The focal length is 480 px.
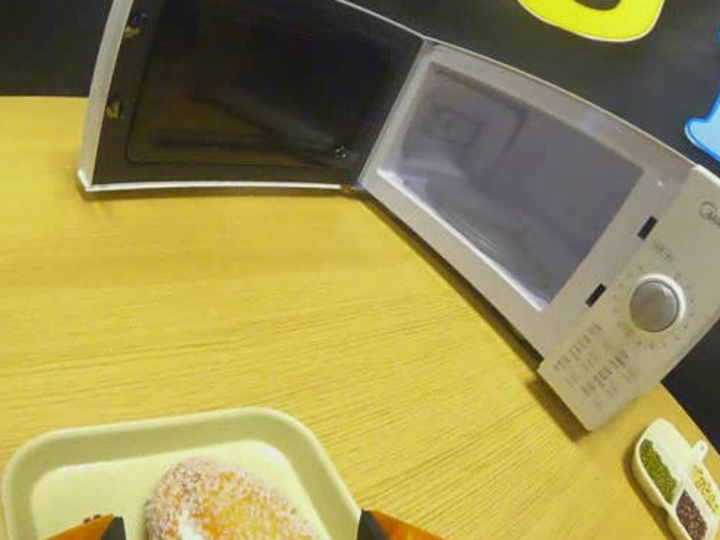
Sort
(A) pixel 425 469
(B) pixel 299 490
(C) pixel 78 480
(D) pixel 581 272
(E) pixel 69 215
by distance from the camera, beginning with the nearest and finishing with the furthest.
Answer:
(C) pixel 78 480 → (B) pixel 299 490 → (A) pixel 425 469 → (E) pixel 69 215 → (D) pixel 581 272

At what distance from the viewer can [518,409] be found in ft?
1.119

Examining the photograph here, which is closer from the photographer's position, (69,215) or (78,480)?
(78,480)

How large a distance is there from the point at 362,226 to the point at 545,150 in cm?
22.0

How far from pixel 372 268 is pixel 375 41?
26.9cm

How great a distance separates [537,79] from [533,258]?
201 mm

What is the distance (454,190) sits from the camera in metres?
0.521

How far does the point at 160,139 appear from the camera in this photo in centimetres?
35.6

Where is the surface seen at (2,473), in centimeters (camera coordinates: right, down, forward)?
(-15.0, 9.7, 13.7)

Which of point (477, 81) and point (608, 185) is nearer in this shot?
point (608, 185)

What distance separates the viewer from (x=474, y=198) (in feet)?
1.660

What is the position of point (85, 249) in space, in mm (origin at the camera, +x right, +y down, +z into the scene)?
(-190, -22, 287)

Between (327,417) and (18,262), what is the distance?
23.1cm

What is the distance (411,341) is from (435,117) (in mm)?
308

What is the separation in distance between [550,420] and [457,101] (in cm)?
37.5

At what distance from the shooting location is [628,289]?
1.036 feet

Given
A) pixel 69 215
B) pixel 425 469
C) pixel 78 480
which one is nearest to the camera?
pixel 78 480

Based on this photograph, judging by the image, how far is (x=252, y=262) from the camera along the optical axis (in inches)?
14.10

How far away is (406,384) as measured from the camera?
310 mm

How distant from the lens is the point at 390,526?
0.418 ft

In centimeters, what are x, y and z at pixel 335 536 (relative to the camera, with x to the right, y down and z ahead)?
(-0.4, 13.9, 18.4)

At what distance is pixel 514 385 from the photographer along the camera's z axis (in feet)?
1.206

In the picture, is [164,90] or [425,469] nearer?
[425,469]
